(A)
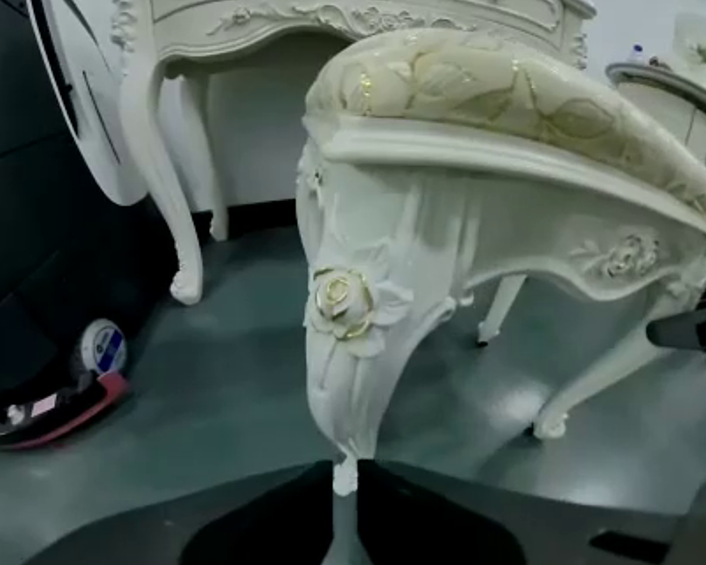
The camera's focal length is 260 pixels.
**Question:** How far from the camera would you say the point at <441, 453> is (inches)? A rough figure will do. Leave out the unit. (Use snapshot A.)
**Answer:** 14

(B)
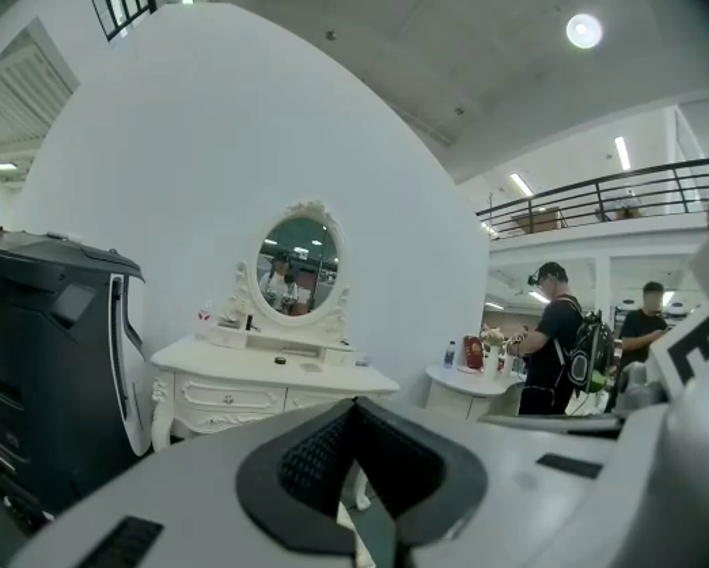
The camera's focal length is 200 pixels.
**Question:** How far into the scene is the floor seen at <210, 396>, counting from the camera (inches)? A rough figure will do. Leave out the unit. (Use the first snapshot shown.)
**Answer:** 16

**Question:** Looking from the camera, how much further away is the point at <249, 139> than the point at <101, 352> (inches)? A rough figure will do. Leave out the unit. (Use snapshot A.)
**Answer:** 19

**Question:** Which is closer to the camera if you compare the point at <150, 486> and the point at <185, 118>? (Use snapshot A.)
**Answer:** point at <150, 486>

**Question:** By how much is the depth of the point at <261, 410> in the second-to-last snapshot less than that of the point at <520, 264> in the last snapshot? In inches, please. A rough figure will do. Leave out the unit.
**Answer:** 107

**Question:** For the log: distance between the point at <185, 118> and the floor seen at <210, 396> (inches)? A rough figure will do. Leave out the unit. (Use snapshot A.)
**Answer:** 31

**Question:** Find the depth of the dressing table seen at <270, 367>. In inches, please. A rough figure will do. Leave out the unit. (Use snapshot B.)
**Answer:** 30

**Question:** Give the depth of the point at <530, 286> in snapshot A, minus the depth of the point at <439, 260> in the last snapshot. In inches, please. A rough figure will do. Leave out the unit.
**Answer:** -35

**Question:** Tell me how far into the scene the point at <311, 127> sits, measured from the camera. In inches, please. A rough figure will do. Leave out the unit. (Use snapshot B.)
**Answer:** 46

